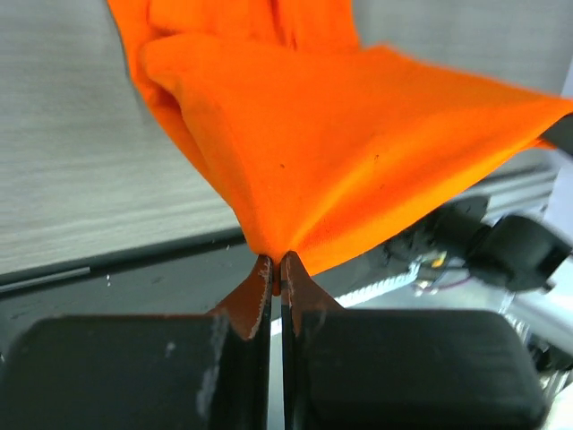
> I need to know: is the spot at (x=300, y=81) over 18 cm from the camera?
Yes
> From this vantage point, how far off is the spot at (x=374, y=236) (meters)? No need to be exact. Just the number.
0.18
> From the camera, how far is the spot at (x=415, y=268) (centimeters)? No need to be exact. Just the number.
51
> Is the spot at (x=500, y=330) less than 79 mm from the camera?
Yes
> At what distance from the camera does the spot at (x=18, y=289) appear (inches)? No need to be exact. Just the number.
10
